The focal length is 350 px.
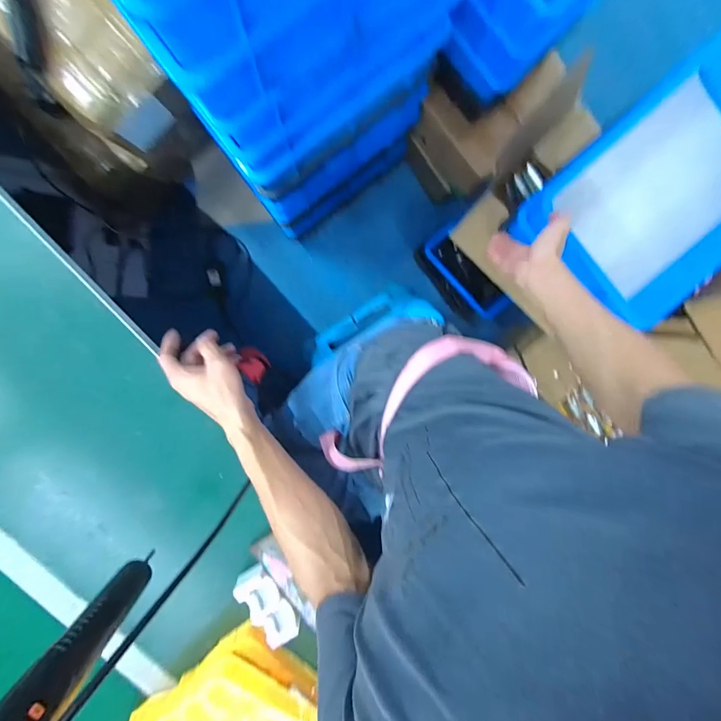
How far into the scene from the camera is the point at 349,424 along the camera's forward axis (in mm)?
532

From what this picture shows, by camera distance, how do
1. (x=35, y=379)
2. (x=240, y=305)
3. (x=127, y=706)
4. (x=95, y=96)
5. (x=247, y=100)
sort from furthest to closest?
(x=240, y=305) > (x=95, y=96) > (x=127, y=706) > (x=35, y=379) > (x=247, y=100)

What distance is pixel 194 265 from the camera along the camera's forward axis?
3.696 ft

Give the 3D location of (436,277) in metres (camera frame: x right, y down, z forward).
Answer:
(0.246, -0.265, 1.129)

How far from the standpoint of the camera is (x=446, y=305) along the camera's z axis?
3.838 feet

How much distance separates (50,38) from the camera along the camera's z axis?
0.63 meters

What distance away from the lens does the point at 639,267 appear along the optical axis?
26.58 inches

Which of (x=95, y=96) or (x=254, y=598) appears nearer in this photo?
(x=254, y=598)

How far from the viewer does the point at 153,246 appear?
1074 mm

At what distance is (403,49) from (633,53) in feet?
5.57

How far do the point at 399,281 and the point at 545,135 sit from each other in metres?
0.56

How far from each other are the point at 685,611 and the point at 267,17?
499 mm

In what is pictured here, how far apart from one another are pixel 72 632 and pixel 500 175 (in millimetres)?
1022

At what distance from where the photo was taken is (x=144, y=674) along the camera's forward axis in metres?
0.47

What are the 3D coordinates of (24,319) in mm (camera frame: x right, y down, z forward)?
(-443, -54, 463)

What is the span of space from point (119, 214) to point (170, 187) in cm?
17.6

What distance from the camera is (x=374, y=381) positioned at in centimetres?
48.6

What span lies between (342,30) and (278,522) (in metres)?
0.57

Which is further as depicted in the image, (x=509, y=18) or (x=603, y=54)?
(x=603, y=54)

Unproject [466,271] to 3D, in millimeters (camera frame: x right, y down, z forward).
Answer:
(310, -258, 1025)

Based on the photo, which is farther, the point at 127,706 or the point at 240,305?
the point at 240,305

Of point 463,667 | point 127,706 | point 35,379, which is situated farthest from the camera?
point 127,706

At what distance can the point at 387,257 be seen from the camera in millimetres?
1173
